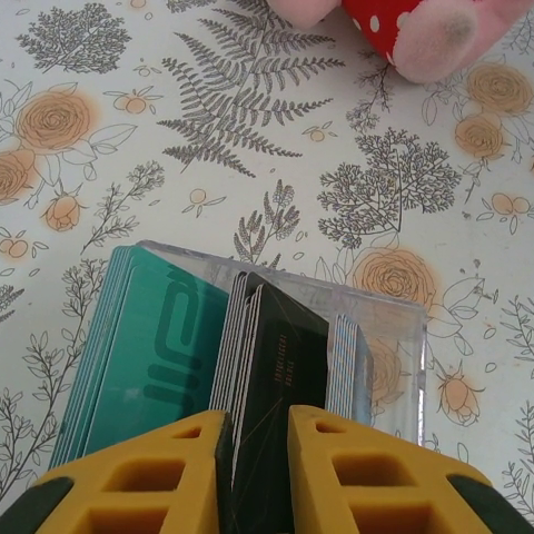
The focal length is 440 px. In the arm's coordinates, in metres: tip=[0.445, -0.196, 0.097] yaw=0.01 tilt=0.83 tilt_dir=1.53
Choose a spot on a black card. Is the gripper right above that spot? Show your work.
Black card: pixel (277, 356)
Where the gripper would land: (254, 433)
Gap right in the image ≈ 0.007 m
Gap up in the image ≈ 0.022 m
Image right, in the arm's axes = (cos(yaw), sin(yaw)) = (cos(0.01), sin(0.01)) = (1.000, 0.010)
Image up, in the arm's axes = (-sin(yaw), cos(yaw)) = (-0.010, 1.000)
Move = gap right × image right + gap up × image up = 0.007 × (1.000, 0.010) + 0.022 × (-0.010, 1.000) = (0.007, 0.022) m
New position = tip + move = (0.445, -0.196) + (0.007, 0.022) = (0.452, -0.174) m
Distance to move = √(0.007² + 0.022²) = 0.023 m
Lined up (within 0.02 m)? 0.023 ≥ 0.02, so no
